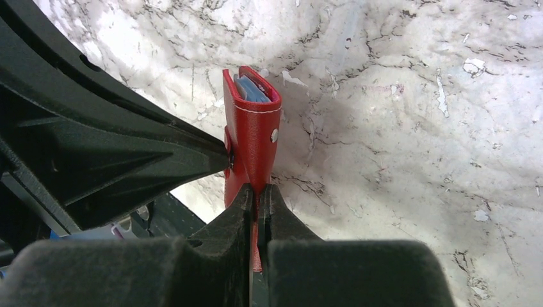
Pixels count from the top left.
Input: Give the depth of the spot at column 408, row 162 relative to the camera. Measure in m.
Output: I'd estimate 0.152 metres.
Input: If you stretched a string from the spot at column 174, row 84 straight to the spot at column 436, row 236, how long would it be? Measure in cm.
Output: Around 23.5 centimetres, point to point.
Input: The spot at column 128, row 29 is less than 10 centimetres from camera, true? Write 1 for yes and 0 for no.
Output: 0
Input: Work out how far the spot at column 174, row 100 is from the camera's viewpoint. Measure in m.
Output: Roughly 0.261 metres from the viewpoint.
